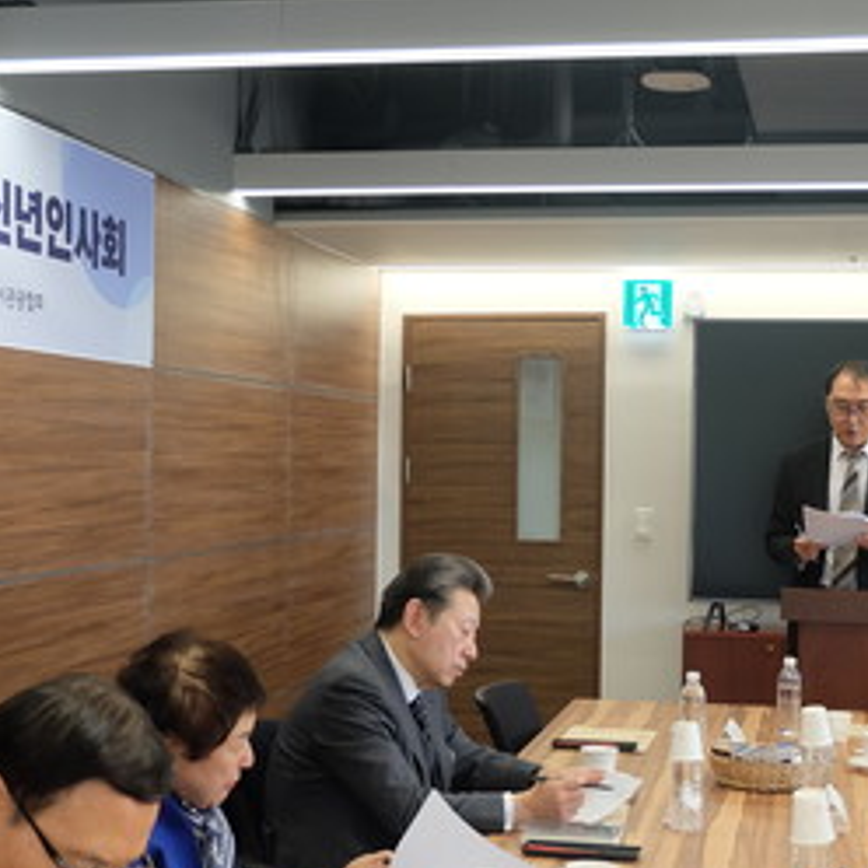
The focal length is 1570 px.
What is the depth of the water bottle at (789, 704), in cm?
428.0
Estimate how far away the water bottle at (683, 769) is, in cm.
318.7
